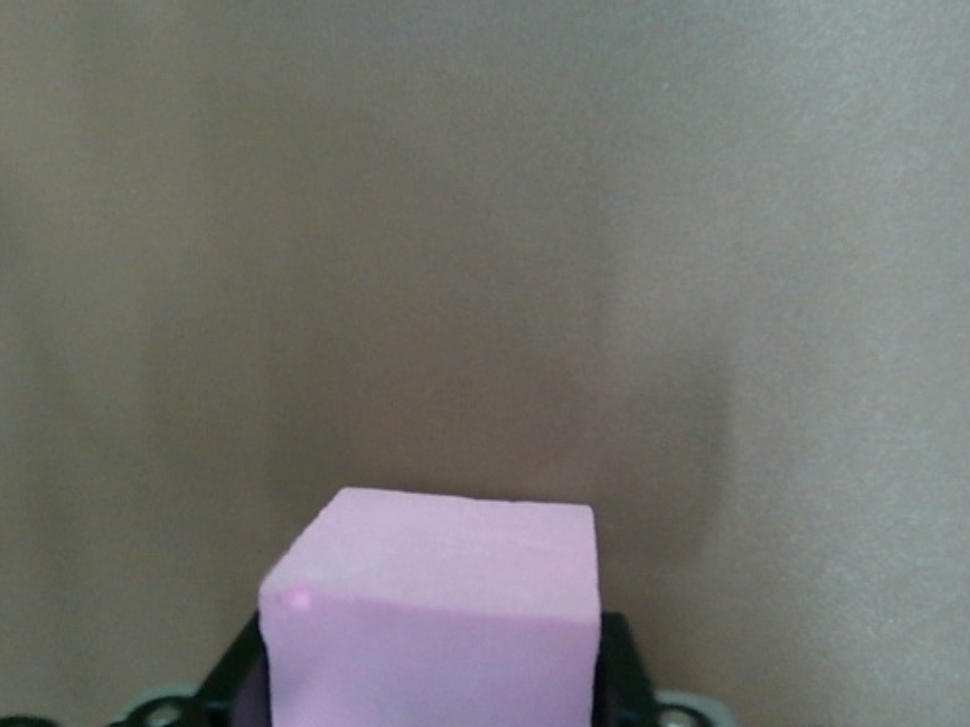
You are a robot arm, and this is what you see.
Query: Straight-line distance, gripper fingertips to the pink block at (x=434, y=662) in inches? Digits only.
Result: 1.6
